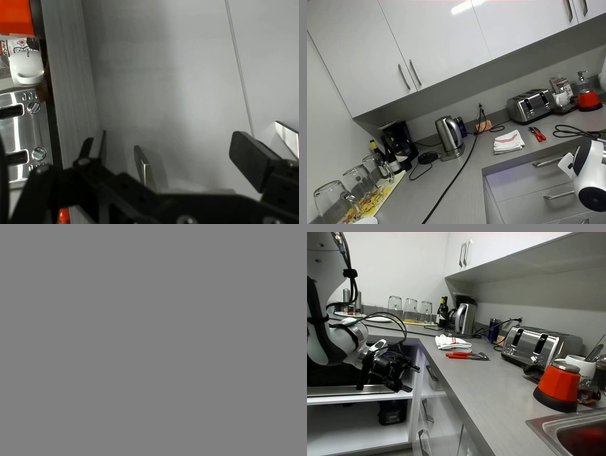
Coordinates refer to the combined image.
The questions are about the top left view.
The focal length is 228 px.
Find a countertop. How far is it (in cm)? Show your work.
Position in the image: (72, 78)
Edges: (51, 84), (92, 78)
Span in pixels = sqrt((92 - 51)**2 + (84 - 78)**2) = 41 px
Actual span ~ 3.8 cm
Depth = focal length * actual span / span in pixels = 228 * 3.8 / 41 = 21.1 cm
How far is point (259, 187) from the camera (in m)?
0.129
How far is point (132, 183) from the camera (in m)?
0.093
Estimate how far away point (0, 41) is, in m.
0.724
